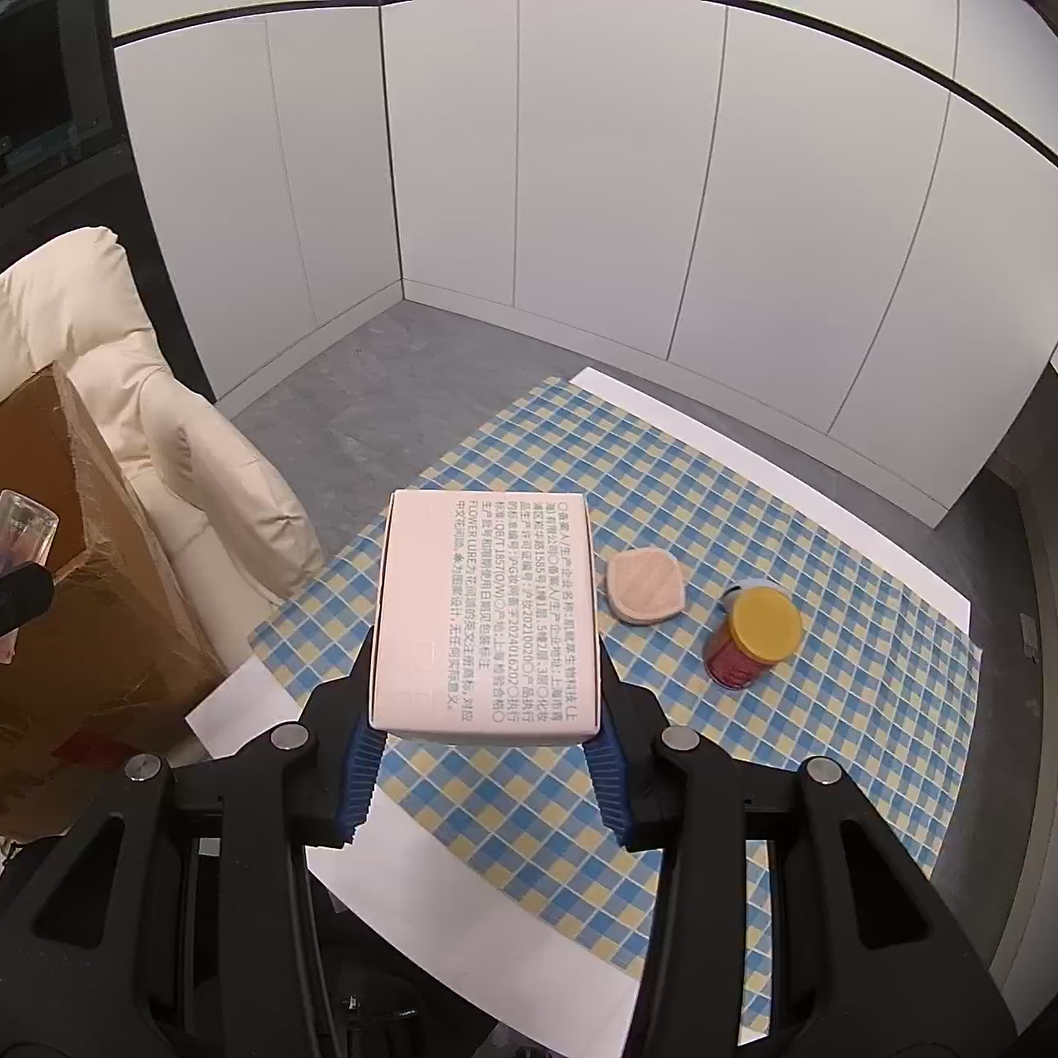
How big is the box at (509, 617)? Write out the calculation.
Physical span ≈ 4.2 cm
Edges: (377, 614), (595, 620)
Apparent span = √((595 − 377)² + (620 − 614)²) = 218 px
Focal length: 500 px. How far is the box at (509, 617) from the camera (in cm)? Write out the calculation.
Distance from the camera = focal length × physical span ÷ apparent span = 500 × 4.2 ÷ 218 = 9.6 cm
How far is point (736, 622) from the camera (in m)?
0.292
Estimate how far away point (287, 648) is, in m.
0.347
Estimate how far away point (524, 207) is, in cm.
111.5
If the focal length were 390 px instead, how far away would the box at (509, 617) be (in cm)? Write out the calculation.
Distance from the camera = focal length × physical span ÷ apparent span = 390 × 4.2 ÷ 218 = 7.5 cm
